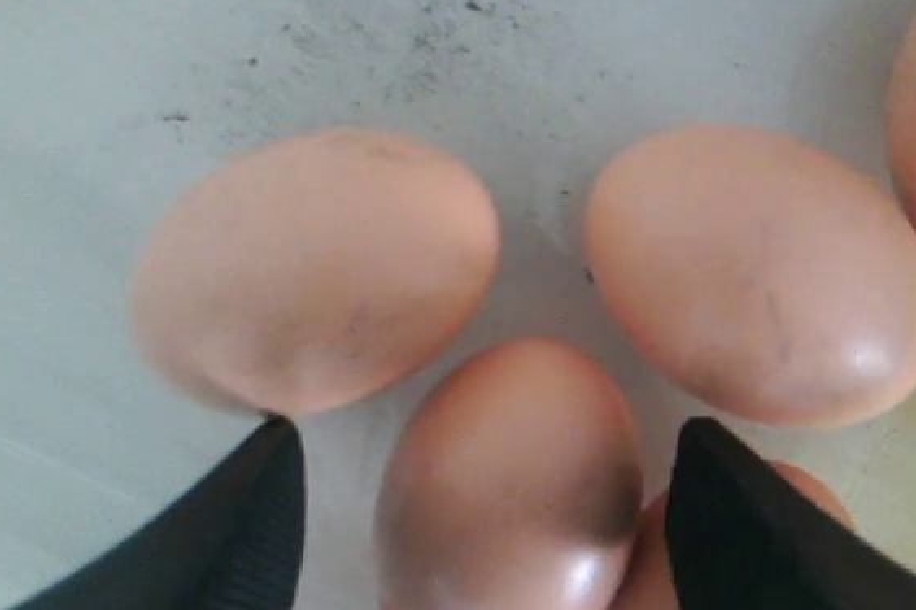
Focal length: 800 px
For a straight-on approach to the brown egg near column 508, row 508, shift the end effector 2 mm right and 2 mm down.
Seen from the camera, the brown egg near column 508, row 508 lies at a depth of 116 mm.
